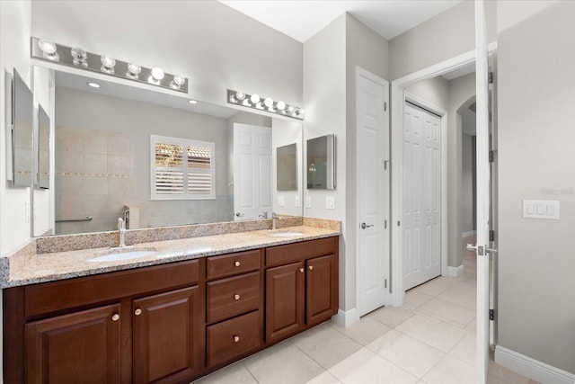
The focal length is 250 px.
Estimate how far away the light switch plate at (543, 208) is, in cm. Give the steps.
Edges: (522, 209), (559, 210)
Actual span ≈ 24.5 cm
Span in pixels = √((559 - 522)² + (210 - 209)²) = 37 px
Depth = focal length × actual span / span in pixels = 250 × 24.5 / 37 = 165.5 cm
